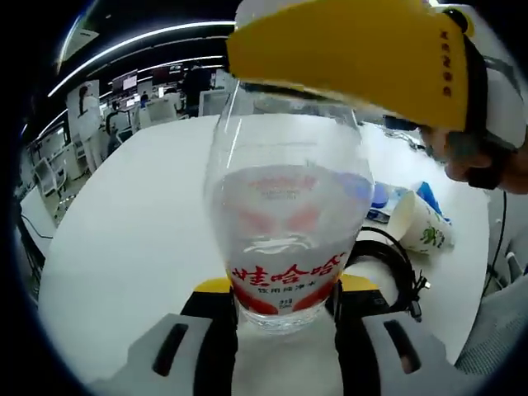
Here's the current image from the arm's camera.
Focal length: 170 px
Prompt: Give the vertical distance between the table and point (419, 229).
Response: roughly 4.7 cm

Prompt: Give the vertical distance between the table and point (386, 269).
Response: roughly 0.0 cm

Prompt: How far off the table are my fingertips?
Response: roughly 3.5 cm

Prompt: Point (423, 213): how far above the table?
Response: roughly 6.2 cm

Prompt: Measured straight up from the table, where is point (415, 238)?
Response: roughly 3.7 cm

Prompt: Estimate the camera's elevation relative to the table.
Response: roughly 15.0 cm

